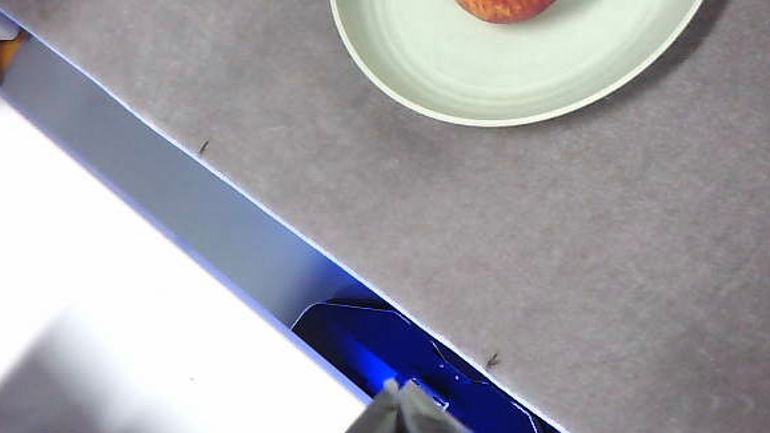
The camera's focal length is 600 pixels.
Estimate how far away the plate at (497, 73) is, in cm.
30.1
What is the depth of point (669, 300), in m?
0.29
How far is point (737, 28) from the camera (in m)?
0.29
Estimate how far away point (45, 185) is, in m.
0.43
